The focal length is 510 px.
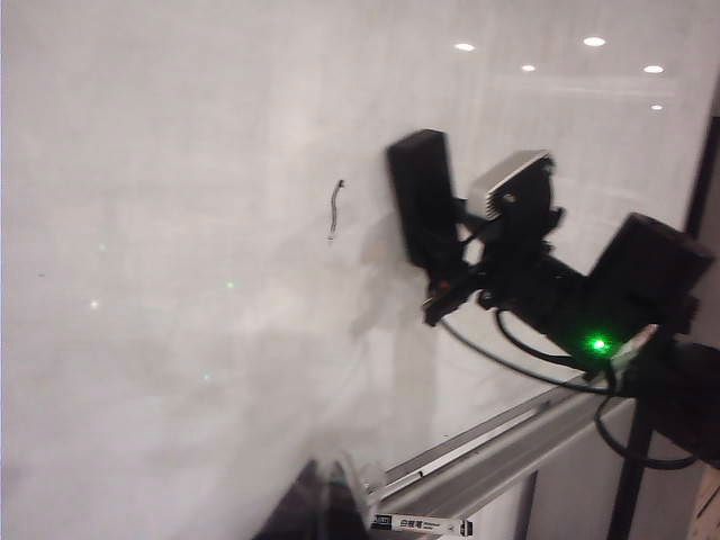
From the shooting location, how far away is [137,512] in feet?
1.26

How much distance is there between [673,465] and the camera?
349 millimetres

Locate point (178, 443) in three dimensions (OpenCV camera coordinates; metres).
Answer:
(-0.146, 0.131, 0.391)

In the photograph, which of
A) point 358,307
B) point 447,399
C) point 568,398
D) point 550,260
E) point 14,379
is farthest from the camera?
point 568,398

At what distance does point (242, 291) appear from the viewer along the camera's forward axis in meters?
0.39

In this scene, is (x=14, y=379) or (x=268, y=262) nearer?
(x=14, y=379)

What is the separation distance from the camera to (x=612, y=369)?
361 millimetres

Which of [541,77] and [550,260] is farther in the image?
[541,77]

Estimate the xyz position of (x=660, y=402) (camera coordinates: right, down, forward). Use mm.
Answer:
(192, 86, 339)

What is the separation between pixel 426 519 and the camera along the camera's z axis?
0.54 m

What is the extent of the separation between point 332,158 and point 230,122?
92mm

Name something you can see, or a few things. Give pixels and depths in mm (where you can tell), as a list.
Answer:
- ledge (507, 443): 711 mm
- short dark pen stroke (333, 207): 429 mm
- labelled marker (422, 524)
- whiteboard (169, 224): 341 mm
- eraser (424, 197): 461 mm

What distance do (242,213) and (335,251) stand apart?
0.320ft

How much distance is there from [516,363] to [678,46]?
551mm

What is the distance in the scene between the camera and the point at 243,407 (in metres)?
0.42

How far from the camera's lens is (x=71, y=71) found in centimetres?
28.2

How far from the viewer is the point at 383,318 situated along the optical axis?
51.0cm

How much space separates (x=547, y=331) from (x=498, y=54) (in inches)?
11.31
